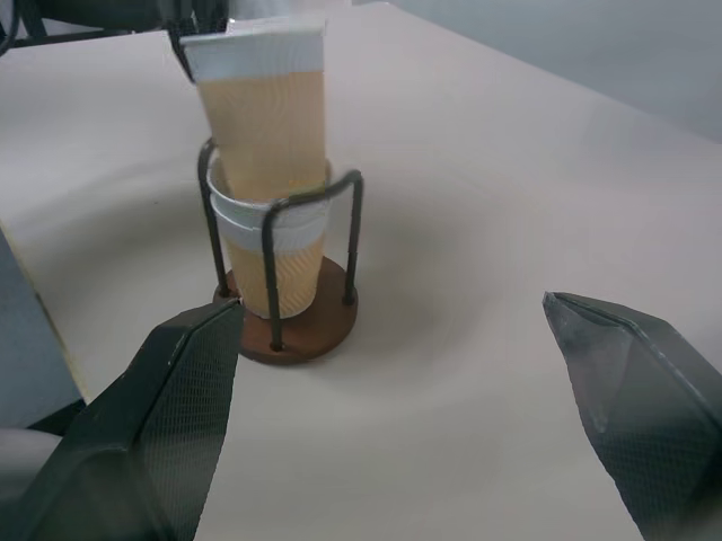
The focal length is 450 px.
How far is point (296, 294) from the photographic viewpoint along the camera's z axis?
281mm

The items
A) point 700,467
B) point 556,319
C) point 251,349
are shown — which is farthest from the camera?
point 251,349

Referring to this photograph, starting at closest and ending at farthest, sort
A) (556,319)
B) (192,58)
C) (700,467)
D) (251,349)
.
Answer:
(700,467) → (556,319) → (192,58) → (251,349)

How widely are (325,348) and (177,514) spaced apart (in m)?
0.23

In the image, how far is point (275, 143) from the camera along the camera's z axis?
0.769ft

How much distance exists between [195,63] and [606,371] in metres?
0.21

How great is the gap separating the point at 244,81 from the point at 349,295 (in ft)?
0.53

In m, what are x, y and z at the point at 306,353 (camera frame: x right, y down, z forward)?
(-0.032, 0.054, 0.291)

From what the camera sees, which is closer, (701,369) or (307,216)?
(701,369)

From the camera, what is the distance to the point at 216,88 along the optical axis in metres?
0.21

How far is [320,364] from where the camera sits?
29.5 cm

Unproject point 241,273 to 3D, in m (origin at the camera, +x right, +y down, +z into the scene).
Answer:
(-0.070, 0.002, 0.277)

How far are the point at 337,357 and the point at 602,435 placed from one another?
230mm

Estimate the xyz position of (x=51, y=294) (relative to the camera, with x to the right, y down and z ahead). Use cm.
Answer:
(-22.4, 1.8, 32.6)

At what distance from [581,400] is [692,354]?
0.02 metres

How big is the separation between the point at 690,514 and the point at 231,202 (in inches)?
8.63

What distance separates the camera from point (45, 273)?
339 mm

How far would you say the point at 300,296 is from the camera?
0.29m

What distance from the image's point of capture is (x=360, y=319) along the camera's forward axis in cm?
32.4

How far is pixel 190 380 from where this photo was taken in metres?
0.07

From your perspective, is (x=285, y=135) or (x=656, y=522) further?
(x=285, y=135)

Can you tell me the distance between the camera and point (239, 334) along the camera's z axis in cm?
9.8

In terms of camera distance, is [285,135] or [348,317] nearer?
[285,135]
